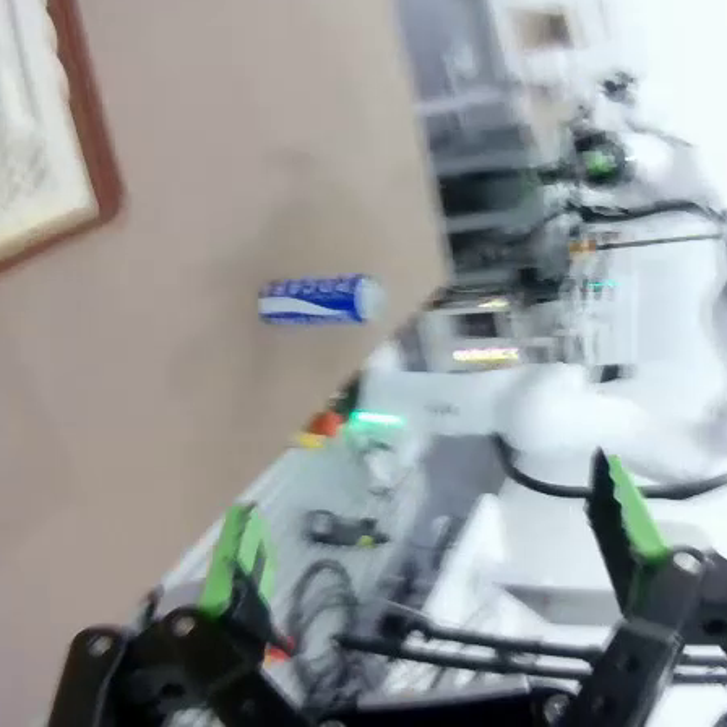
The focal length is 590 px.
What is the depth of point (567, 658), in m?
0.81
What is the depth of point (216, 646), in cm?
9.2
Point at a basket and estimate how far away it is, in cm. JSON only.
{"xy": [36, 200], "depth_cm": 27.0}
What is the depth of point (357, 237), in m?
0.84
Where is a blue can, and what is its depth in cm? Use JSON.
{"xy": [343, 297], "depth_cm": 60.0}
